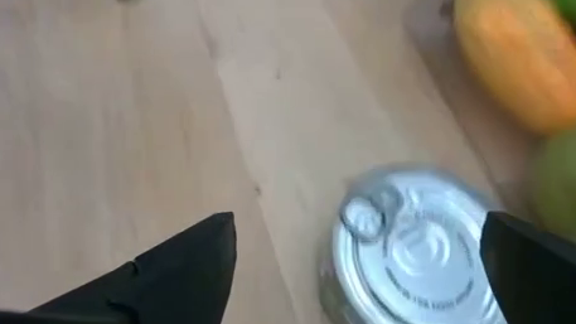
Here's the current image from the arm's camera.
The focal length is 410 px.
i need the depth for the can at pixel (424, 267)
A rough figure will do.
Close to 17 cm.
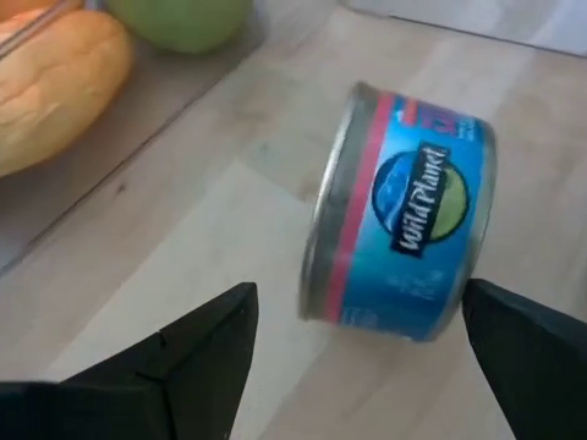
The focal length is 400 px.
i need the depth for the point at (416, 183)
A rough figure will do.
Close to 10 cm.
